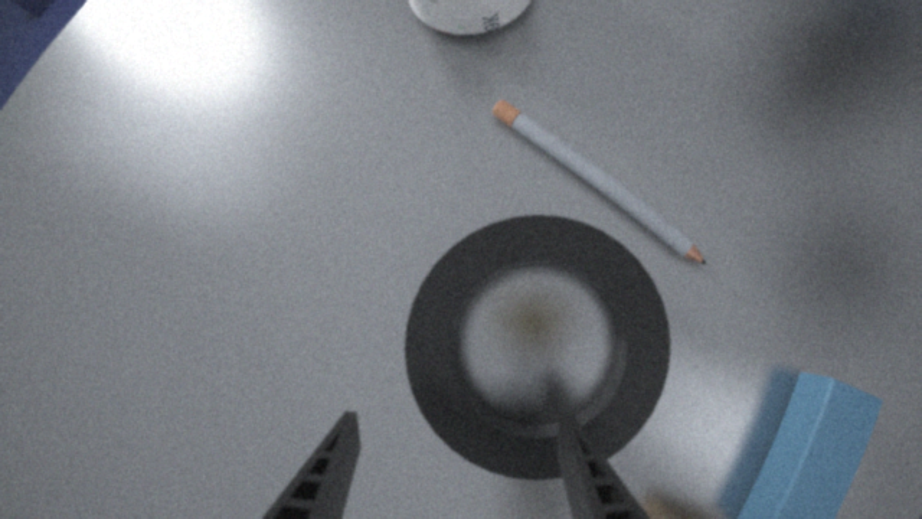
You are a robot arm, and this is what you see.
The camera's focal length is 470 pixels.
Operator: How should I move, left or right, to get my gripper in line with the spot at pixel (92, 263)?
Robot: left
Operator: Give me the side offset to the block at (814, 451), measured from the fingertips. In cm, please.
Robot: 16.0 cm to the right
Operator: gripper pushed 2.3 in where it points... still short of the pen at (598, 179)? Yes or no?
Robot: yes
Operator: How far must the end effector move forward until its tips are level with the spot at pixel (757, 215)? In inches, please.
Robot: around 3.1 in
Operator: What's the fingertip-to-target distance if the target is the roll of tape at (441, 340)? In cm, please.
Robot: around 5.7 cm
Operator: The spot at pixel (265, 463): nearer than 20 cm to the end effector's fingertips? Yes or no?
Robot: yes
